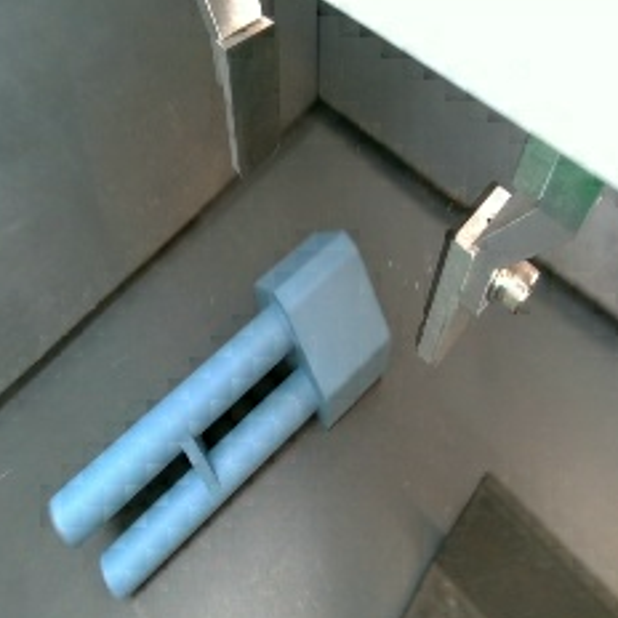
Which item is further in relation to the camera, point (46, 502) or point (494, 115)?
point (494, 115)

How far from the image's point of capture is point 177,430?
17.3cm

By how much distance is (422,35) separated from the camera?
72 mm

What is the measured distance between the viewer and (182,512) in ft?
0.606

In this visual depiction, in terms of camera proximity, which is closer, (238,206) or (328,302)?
(328,302)

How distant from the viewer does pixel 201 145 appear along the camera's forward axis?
0.272m

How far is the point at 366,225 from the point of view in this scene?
0.911 ft

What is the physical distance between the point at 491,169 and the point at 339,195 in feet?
0.321

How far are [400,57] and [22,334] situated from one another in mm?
267

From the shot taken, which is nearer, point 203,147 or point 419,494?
point 419,494

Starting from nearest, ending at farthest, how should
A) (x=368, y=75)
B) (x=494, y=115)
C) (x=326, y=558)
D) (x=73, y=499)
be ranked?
1. (x=73, y=499)
2. (x=326, y=558)
3. (x=494, y=115)
4. (x=368, y=75)

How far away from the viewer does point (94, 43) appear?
0.236 metres

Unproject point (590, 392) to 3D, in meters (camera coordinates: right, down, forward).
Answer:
(0.154, 0.034, 0.225)

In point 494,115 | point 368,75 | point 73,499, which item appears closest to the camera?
point 73,499

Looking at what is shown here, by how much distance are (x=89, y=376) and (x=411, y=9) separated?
227 millimetres

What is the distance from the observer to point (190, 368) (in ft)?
0.775

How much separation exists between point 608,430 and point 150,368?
9.82 inches

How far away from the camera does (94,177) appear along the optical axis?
24.1 cm

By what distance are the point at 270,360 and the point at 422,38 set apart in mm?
130

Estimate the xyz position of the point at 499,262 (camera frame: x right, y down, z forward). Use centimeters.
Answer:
(4.9, -0.9, 10.7)

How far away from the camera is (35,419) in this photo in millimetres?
226

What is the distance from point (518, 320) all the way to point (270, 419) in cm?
15.3

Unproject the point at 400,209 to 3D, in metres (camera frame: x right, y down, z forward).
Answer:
(0.062, -0.051, 0.283)
